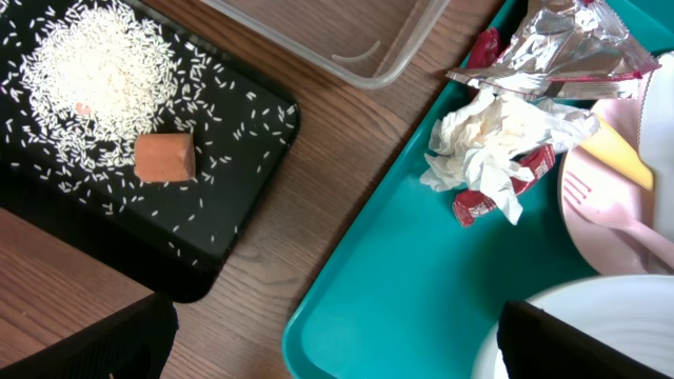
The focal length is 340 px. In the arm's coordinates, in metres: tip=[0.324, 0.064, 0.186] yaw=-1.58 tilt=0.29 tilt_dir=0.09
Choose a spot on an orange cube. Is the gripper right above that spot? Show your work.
Orange cube: pixel (164, 156)
Going straight down, the gripper lands at: (343, 192)
Error right in the image ≈ -0.136 m
Error up in the image ≈ 0.030 m
Image right, in the arm's axes = (cos(yaw), sin(yaw)) = (cos(-1.58), sin(-1.58)) = (-0.009, -1.000)
Image up, in the arm's axes = (-sin(yaw), cos(yaw)) = (1.000, -0.009)
Move = error right × image right + error up × image up = -0.136 × (-0.009, -1.000) + 0.030 × (1.000, -0.009) = (0.031, 0.136) m
Target = tip + move = (0.324, 0.064) + (0.031, 0.136) = (0.355, 0.200) m
Distance to move = √(0.031² + 0.136²) = 0.139 m
Lined up (within 0.02 m)? 0.139 ≥ 0.02, so no
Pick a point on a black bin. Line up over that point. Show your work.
Black bin: pixel (248, 158)
Going straight down, the gripper lands at: (343, 192)
Error right in the image ≈ -0.078 m
Error up in the image ≈ 0.027 m
Image right, in the arm's axes = (cos(yaw), sin(yaw)) = (cos(-1.58), sin(-1.58)) = (-0.009, -1.000)
Image up, in the arm's axes = (-sin(yaw), cos(yaw)) = (1.000, -0.009)
Move = error right × image right + error up × image up = -0.078 × (-0.009, -1.000) + 0.027 × (1.000, -0.009) = (0.028, 0.078) m
Target = tip + move = (0.324, 0.064) + (0.028, 0.078) = (0.352, 0.142) m
Distance to move = √(0.028² + 0.078²) = 0.083 m
Lined up already (within 0.02 m)? 0.083 ≥ 0.02, so no
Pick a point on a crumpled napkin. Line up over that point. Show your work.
Crumpled napkin: pixel (495, 137)
Going straight down, the gripper lands at: (343, 192)
Error right in the image ≈ 0.094 m
Error up in the image ≈ 0.047 m
Image right, in the arm's axes = (cos(yaw), sin(yaw)) = (cos(-1.58), sin(-1.58)) = (-0.009, -1.000)
Image up, in the arm's axes = (-sin(yaw), cos(yaw)) = (1.000, -0.009)
Move = error right × image right + error up × image up = 0.094 × (-0.009, -1.000) + 0.047 × (1.000, -0.009) = (0.046, -0.094) m
Target = tip + move = (0.324, 0.064) + (0.046, -0.094) = (0.370, -0.030) m
Distance to move = √(0.046² + (-0.094)²) = 0.105 m
Lined up already (within 0.02 m)? 0.105 ≥ 0.02, so no
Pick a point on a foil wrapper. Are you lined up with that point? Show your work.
Foil wrapper: pixel (570, 42)
Going straight down, the gripper lands at: (343, 192)
Error right in the image ≈ 0.148 m
Error up in the image ≈ 0.108 m
Image right, in the arm's axes = (cos(yaw), sin(yaw)) = (cos(-1.58), sin(-1.58)) = (-0.009, -1.000)
Image up, in the arm's axes = (-sin(yaw), cos(yaw)) = (1.000, -0.009)
Move = error right × image right + error up × image up = 0.148 × (-0.009, -1.000) + 0.108 × (1.000, -0.009) = (0.107, -0.149) m
Target = tip + move = (0.324, 0.064) + (0.107, -0.149) = (0.431, -0.085) m
Distance to move = √(0.107² + (-0.149)²) = 0.183 m
Lined up (within 0.02 m)? 0.183 ≥ 0.02, so no
